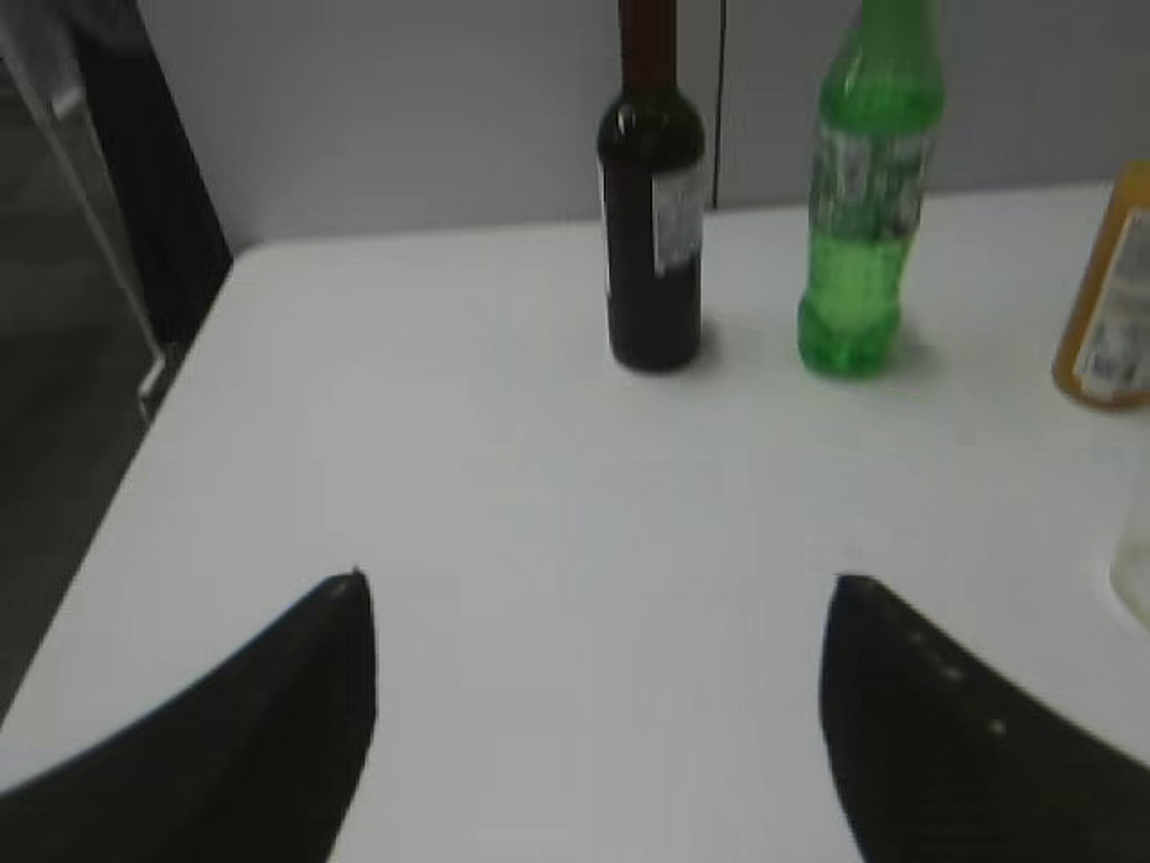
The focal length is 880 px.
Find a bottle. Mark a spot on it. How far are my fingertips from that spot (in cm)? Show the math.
Where the fingertips would meet: at (595, 645), depth ≈ 12.0 cm
Bottle: at (881, 99), depth ≈ 45.4 cm
Ahead = object depth − fingertip depth = 45.4 − 12.0 = 33.4 cm
Right of the fingertips ≈ 15.2 cm
Down from the fingertips ≈ -18.9 cm
Total distance = √(ahead² + right² + down²) = √(33.4² + 15.2² + (-18.9)²) = 41.3 cm
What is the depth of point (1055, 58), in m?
0.644
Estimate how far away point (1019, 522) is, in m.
0.473
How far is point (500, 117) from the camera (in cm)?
67.3
